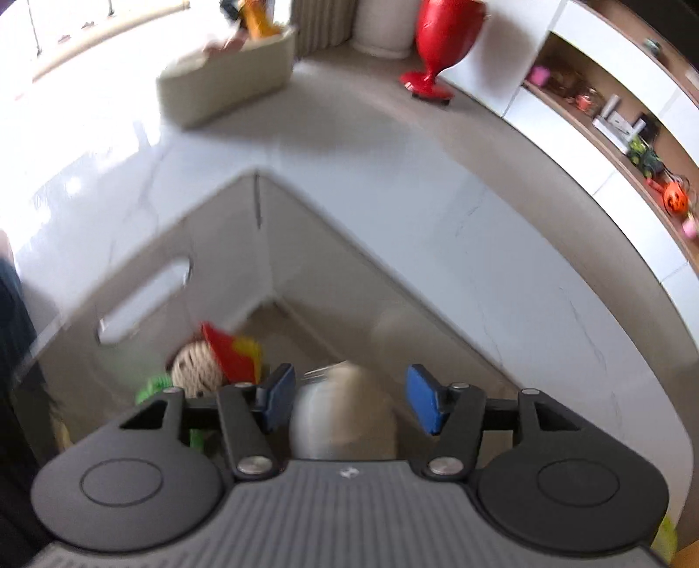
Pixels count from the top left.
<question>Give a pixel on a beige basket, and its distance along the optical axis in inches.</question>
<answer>(227, 83), 13 in</answer>
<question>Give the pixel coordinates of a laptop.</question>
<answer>not in frame</answer>
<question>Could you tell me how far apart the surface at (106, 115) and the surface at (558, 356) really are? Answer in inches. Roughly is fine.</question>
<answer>28 in</answer>
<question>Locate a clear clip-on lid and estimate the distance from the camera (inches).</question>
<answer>not in the image</answer>
